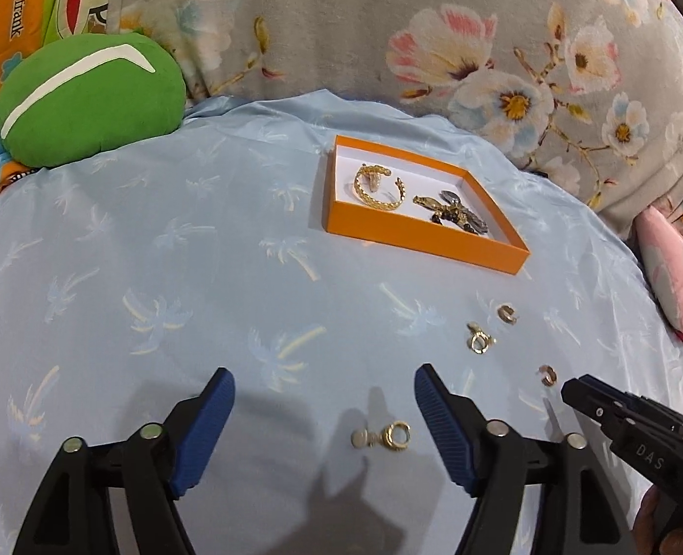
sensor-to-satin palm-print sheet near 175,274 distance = 7 in
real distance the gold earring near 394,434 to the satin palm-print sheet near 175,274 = 7 in
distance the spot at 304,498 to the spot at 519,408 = 6 in
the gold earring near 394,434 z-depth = 5 in
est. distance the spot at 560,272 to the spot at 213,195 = 17 in
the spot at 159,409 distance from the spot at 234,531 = 3 in
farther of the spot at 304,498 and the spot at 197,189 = The spot at 197,189
